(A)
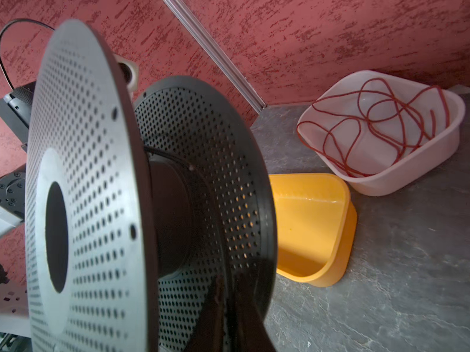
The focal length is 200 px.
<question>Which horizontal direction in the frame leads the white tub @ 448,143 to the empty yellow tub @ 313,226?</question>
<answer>left</answer>
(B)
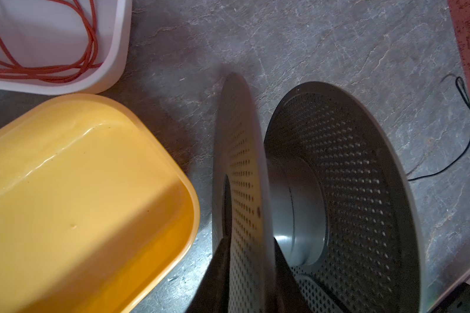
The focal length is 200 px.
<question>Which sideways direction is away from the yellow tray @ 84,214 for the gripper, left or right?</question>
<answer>right</answer>
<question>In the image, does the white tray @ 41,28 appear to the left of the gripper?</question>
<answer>yes</answer>
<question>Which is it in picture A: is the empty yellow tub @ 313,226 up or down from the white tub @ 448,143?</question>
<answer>down</answer>
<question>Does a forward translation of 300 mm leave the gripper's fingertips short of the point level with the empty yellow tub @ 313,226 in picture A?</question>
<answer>no</answer>
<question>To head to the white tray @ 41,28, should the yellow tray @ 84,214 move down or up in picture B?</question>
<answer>up</answer>
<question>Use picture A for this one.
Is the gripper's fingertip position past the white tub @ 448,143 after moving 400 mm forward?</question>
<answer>yes</answer>
